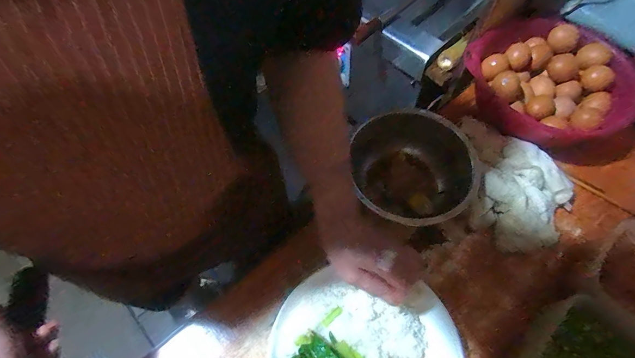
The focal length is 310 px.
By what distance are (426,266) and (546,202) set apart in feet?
0.734

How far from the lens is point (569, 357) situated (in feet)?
1.241

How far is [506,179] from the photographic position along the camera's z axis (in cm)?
50.0

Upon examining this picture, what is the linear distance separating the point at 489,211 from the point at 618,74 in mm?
327

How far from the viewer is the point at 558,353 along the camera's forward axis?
0.385 metres

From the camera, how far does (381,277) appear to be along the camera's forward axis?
346mm

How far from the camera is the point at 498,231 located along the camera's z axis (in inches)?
19.12

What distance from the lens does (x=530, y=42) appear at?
0.555 metres

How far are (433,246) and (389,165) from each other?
6.47 inches

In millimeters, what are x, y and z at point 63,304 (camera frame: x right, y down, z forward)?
(-302, 150, 384)

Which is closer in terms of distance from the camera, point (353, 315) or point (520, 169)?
point (353, 315)

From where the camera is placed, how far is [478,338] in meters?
0.416

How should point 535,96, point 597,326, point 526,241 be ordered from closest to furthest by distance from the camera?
point 597,326 < point 526,241 < point 535,96

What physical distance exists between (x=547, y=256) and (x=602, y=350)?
5.20 inches

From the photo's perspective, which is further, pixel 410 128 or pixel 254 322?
pixel 410 128

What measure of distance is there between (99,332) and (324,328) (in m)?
0.278

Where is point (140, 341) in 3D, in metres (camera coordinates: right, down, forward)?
(-0.231, 0.213, 0.413)

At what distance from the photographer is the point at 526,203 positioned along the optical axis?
1.587 ft

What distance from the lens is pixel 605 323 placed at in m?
0.386

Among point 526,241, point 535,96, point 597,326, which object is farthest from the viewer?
point 535,96

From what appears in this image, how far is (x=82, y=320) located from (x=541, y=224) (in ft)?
2.151

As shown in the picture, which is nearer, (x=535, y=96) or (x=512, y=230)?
(x=512, y=230)

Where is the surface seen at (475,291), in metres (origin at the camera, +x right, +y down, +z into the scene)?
(0.239, 0.170, 0.454)
